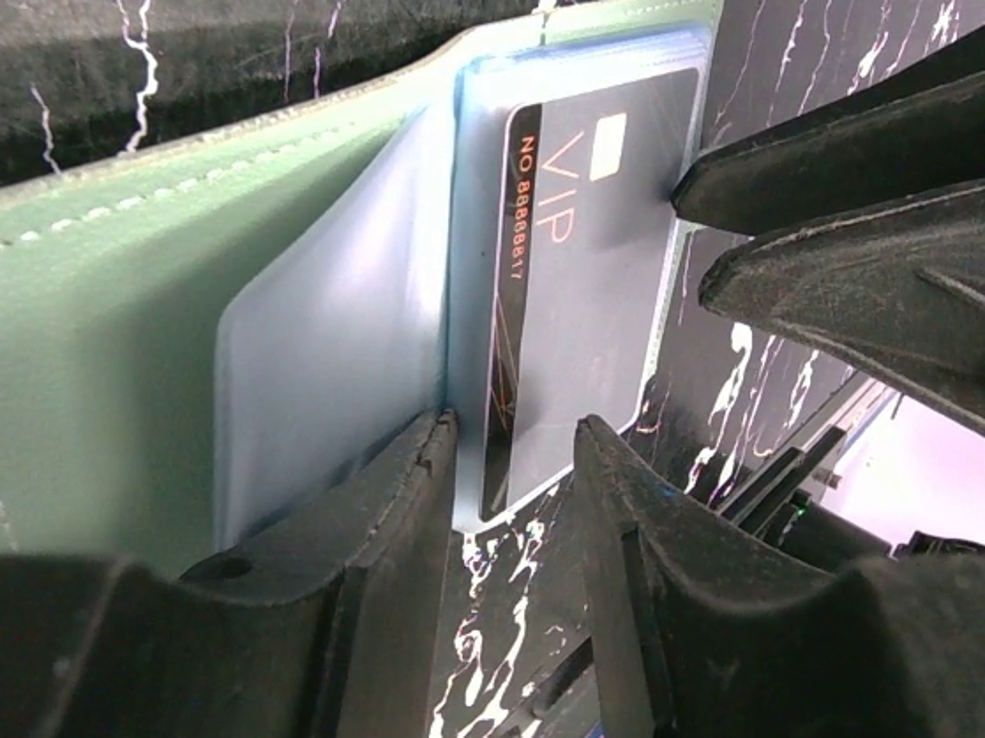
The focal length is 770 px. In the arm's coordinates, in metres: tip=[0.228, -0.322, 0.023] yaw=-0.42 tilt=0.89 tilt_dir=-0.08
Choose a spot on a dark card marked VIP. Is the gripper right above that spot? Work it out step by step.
Dark card marked VIP: pixel (590, 278)
Spot straight below the gripper: (508, 428)
Offset right in the picture ≈ 0.022 m
Offset up in the picture ≈ 0.025 m
Picture right, in the arm's axes = (cos(yaw), sin(yaw)) = (cos(-0.42), sin(-0.42)) = (0.913, -0.408)
Picture up, in the arm's axes = (-sin(yaw), cos(yaw)) = (0.408, 0.913)
Move = offset right · picture right + offset up · picture up = 0.022 · (0.913, -0.408) + 0.025 · (0.408, 0.913) = (0.030, 0.014) m
New position = tip + move = (0.228, -0.322) + (0.030, 0.014) = (0.258, -0.308) m
Length of the move = √(0.030² + 0.014²) = 0.033 m
Lined up (within 0.02 m)? 0.033 ≥ 0.02, so no
